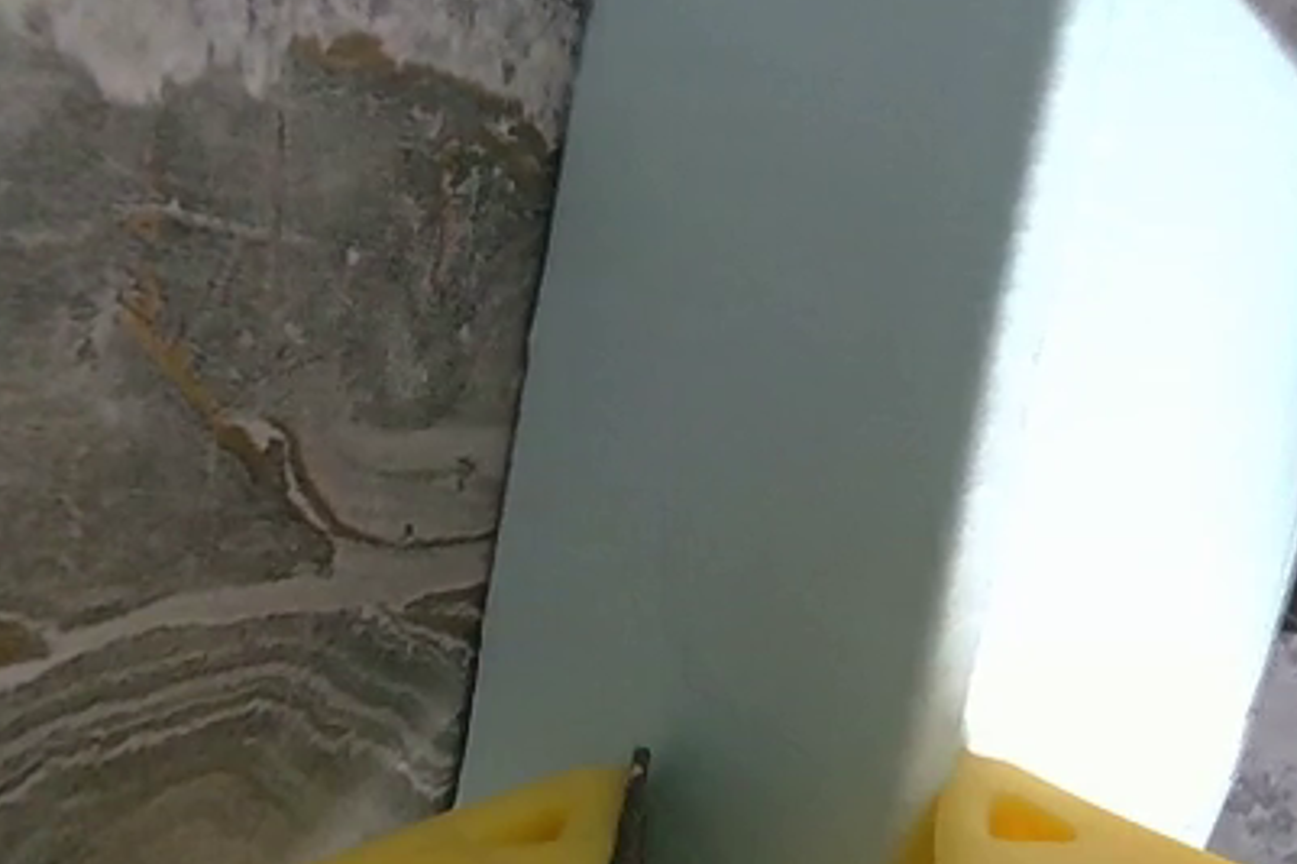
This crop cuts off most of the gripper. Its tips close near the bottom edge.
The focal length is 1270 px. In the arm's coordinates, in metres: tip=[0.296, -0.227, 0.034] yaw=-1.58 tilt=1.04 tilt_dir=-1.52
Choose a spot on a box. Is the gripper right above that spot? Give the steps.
Box: pixel (887, 325)
Spot straight below the gripper: (699, 810)
Gap right in the picture: about 0.007 m
Gap up in the picture: about 0.039 m
Picture right, in the arm's axes = (cos(yaw), sin(yaw)) = (cos(-1.58), sin(-1.58)) = (-0.009, -1.000)
Picture up, in the arm's axes = (-sin(yaw), cos(yaw)) = (1.000, -0.009)
Move = gap right * picture right + gap up * picture up = 0.007 * (-0.009, -1.000) + 0.039 * (1.000, -0.009) = (0.039, -0.007) m
Target = tip + move = (0.296, -0.227) + (0.039, -0.007) = (0.335, -0.234) m
Length of the move = sqrt(0.039^2 + (-0.007)^2) = 0.040 m
Lined up (within 0.02 m)? 0.040 >= 0.02, so no
